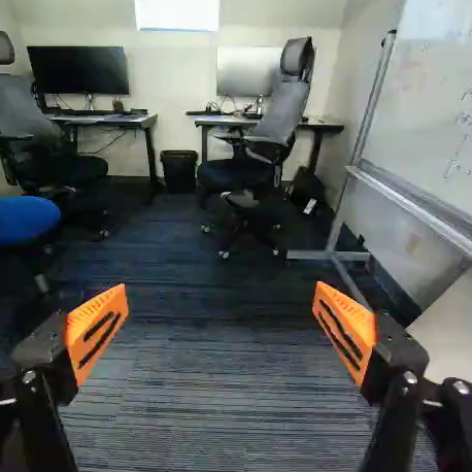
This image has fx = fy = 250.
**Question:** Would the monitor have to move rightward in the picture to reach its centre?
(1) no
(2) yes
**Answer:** 2

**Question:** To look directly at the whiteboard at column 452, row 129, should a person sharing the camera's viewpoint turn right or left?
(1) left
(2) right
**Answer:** 2

